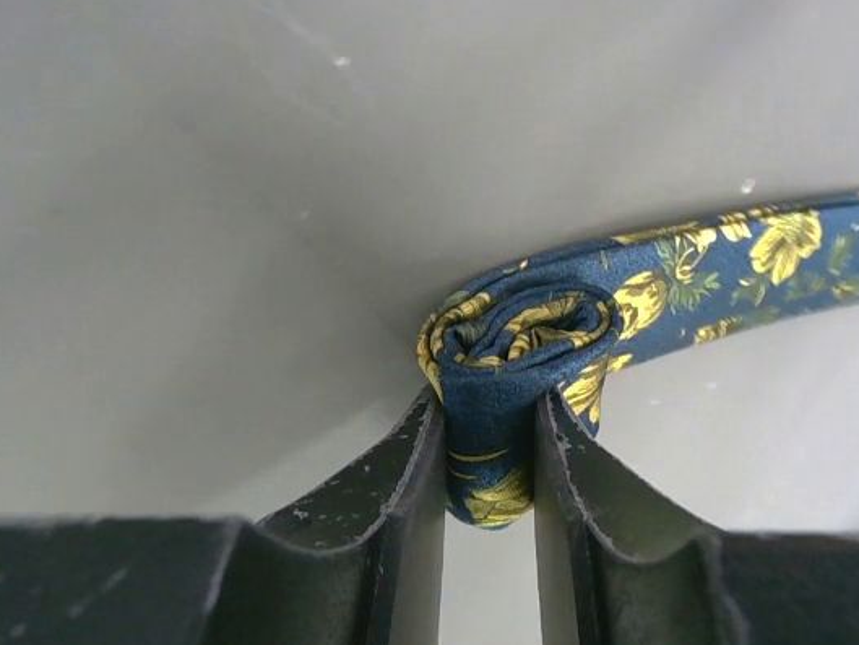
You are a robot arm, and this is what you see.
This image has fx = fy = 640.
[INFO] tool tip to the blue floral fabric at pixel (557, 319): 0.9 in.
